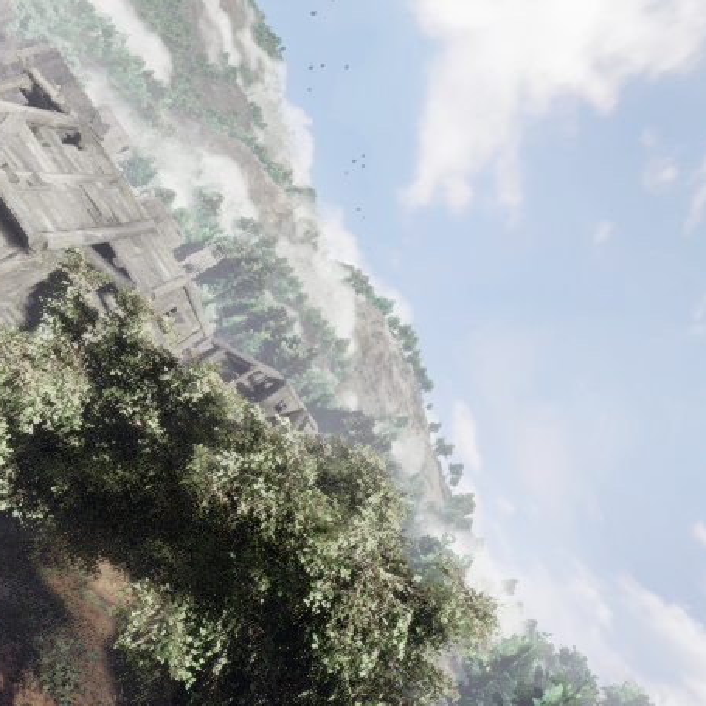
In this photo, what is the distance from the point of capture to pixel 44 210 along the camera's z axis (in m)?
15.6

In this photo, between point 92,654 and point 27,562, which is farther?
point 27,562

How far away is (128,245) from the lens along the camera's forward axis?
18.5m

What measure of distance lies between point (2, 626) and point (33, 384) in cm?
732

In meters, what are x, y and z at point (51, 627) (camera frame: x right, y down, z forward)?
(-7.69, 7.03, 13.26)

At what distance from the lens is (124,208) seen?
19459 mm

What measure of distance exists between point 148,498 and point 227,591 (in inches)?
105

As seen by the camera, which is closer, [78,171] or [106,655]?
[106,655]

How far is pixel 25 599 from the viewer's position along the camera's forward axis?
1356 centimetres

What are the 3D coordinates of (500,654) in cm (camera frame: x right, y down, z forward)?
(1214, 2460, 4048)

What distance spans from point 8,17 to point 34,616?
90.2m

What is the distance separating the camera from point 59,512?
931cm

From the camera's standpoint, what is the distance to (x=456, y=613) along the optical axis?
8.08 meters

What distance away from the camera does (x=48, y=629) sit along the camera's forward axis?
1310 cm

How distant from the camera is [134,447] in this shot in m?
9.82

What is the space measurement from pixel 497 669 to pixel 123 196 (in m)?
43.5

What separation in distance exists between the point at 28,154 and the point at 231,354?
29817 mm

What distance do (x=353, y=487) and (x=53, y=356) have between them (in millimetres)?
6407

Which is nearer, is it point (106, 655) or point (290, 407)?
point (106, 655)

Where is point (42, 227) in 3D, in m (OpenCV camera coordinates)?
(-9.17, -3.75, 15.17)

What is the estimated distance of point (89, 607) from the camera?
52.2 ft

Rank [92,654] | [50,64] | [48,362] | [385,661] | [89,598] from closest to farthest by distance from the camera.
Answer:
[48,362] → [385,661] → [92,654] → [89,598] → [50,64]

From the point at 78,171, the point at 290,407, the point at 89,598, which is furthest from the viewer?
the point at 290,407
